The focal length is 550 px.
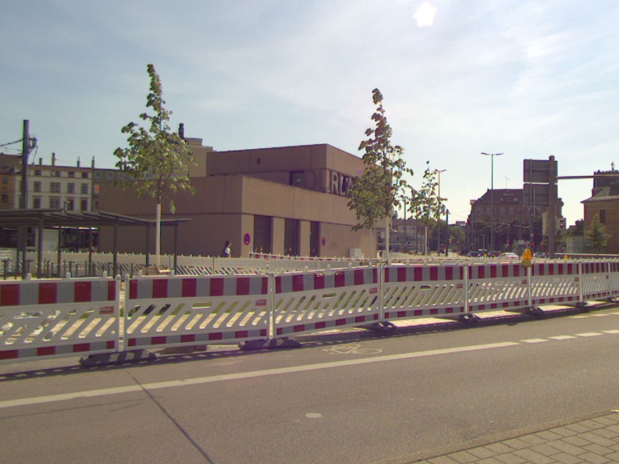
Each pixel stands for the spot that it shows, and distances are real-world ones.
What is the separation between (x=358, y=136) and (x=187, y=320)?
842 cm

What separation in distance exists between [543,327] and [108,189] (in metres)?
24.7

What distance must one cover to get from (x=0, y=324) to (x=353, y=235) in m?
30.0

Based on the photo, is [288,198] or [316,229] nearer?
[288,198]

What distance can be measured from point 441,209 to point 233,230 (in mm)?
10855

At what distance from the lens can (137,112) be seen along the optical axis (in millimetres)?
13769

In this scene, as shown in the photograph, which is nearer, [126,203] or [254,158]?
[126,203]

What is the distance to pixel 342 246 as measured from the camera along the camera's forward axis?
36.5 meters

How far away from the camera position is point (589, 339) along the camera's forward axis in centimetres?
817

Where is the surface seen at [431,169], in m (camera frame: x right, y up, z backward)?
(6.48, 3.21, -28.91)

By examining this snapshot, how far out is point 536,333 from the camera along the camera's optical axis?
8.96 m

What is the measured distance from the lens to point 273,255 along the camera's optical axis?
22519 millimetres

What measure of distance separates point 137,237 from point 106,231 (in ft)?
7.02

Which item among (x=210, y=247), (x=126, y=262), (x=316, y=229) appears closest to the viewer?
(x=126, y=262)

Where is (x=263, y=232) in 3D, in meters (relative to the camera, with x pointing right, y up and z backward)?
(-2.34, 0.00, -28.09)

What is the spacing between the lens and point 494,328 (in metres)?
9.59

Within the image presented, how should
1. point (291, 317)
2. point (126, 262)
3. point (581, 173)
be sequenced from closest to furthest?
point (291, 317) → point (126, 262) → point (581, 173)

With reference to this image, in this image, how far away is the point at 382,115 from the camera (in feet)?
53.1

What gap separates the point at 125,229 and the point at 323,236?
451 inches

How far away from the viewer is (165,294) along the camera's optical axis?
7828 mm

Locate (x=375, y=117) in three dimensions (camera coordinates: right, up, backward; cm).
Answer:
(191, 316, -1574)

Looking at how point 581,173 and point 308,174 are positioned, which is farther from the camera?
point 308,174

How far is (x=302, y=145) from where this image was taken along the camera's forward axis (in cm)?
3432
